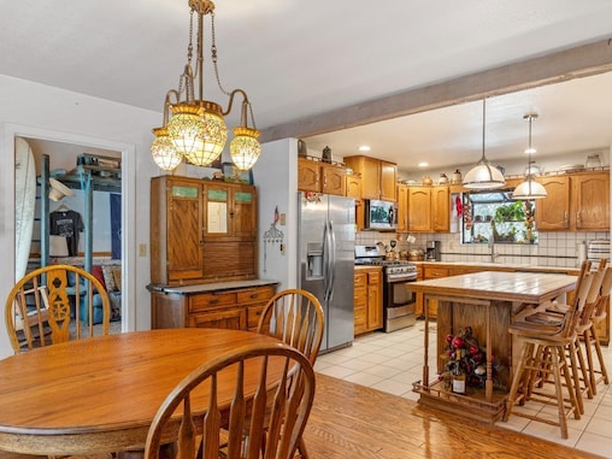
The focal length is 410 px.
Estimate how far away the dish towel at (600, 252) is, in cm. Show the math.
Edges: (587, 250), (610, 250)
Physical span ≈ 29.6 cm
Apparent span = 610 − 587 = 23 px
Depth = focal length × physical span / apparent span = 410 × 29.6 / 23 = 527.7 cm
